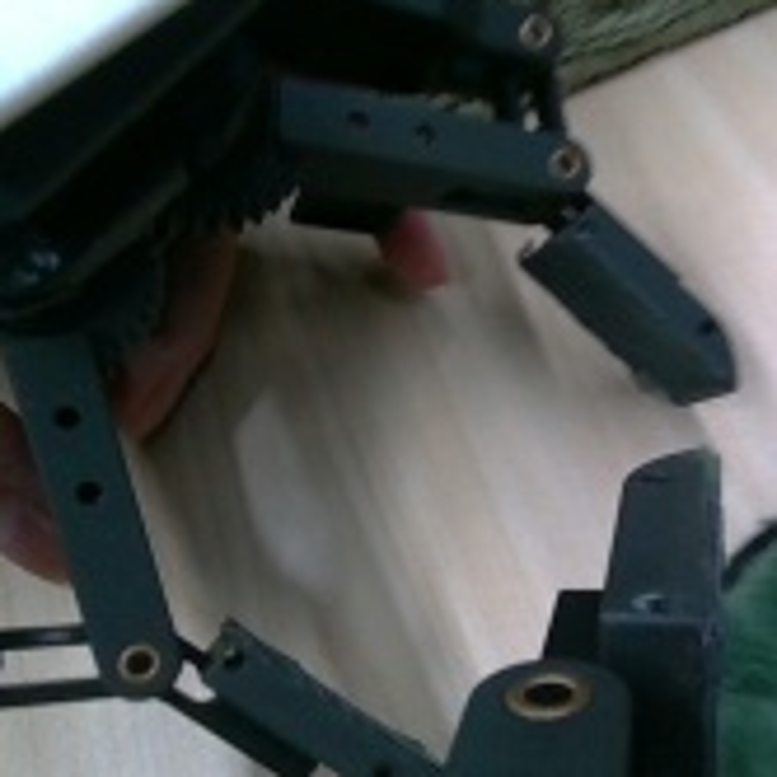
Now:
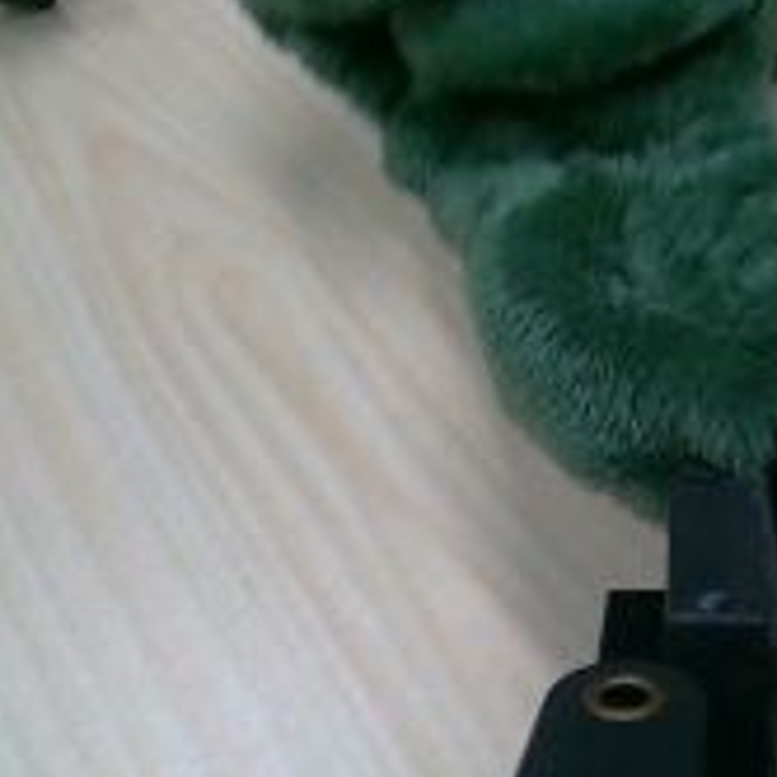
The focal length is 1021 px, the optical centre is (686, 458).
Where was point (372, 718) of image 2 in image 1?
out of view
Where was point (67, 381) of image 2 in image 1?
out of view
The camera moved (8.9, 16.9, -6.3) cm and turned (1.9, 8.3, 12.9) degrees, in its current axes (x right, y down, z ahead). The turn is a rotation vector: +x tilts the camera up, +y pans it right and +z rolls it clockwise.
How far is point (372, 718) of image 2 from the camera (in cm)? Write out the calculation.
In image 1: out of view, so can't triangulate
Depth by eye ≈ 13.6 cm
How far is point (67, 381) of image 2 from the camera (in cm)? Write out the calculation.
In image 1: out of view, so can't triangulate
Depth by eye ≈ 17.2 cm
